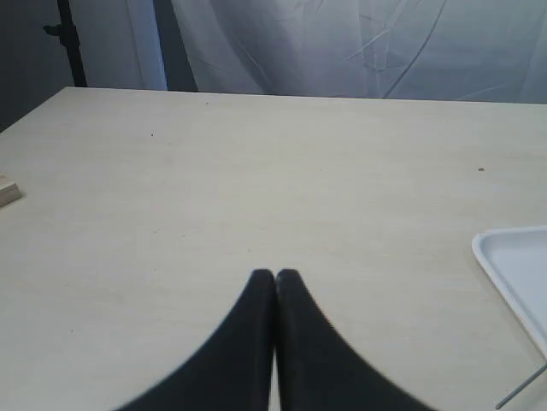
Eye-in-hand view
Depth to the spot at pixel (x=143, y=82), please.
The spot at pixel (x=143, y=82) lies at roughly 31.4 inches from the camera.
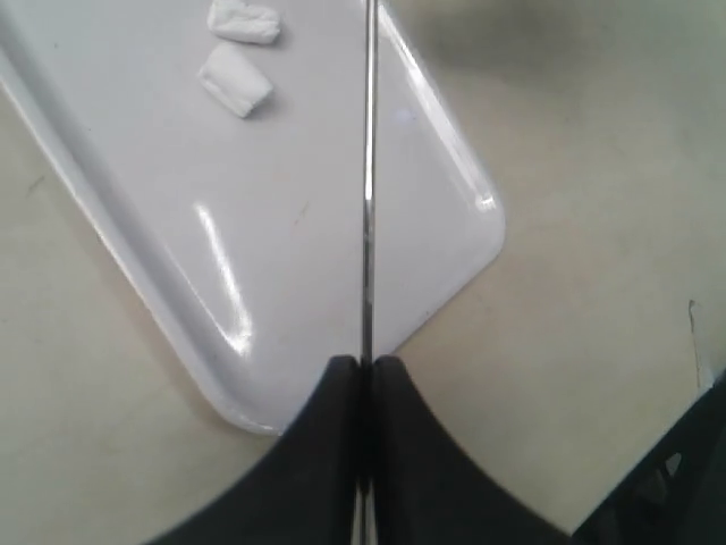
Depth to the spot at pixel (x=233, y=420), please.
The spot at pixel (x=233, y=420) lies at roughly 7.3 inches from the camera.
